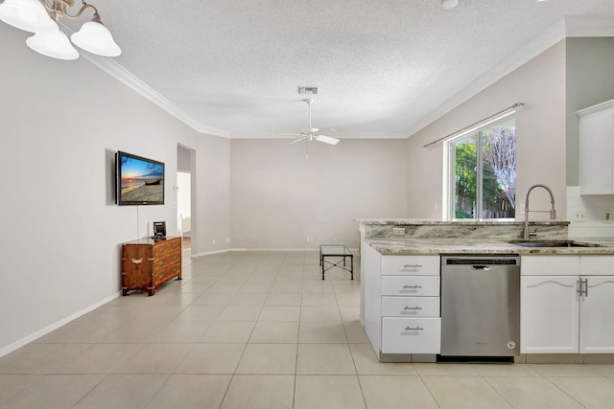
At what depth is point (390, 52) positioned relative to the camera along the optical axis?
3287mm

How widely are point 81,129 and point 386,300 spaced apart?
3.55 metres

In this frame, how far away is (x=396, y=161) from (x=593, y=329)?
18.3ft

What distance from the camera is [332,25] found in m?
2.80

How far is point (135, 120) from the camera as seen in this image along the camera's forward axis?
4172 mm

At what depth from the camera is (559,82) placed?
2.80m

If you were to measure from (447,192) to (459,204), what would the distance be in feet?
1.15

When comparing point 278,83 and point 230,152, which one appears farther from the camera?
point 230,152

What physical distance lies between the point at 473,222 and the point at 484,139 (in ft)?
7.85

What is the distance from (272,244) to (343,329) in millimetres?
4656

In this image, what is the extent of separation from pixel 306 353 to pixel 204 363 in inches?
31.3

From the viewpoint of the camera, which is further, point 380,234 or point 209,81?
point 209,81

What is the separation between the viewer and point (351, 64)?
11.8 ft

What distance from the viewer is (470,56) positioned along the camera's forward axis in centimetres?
336

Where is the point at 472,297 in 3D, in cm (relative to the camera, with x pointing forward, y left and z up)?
(218, -125, -70)

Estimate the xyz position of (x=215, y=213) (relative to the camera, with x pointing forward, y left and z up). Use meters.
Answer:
(6.90, 2.19, -0.21)

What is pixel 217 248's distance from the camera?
22.8 ft

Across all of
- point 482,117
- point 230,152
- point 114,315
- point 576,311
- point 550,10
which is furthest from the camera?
point 230,152

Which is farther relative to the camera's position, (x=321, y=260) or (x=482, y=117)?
(x=321, y=260)

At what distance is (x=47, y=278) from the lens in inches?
106

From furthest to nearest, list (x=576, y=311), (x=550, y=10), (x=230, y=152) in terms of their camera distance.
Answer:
(x=230, y=152), (x=550, y=10), (x=576, y=311)

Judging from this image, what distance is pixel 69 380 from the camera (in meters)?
1.99

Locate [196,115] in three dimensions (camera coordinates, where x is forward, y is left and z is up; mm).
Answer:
(5801, 2225, 1792)
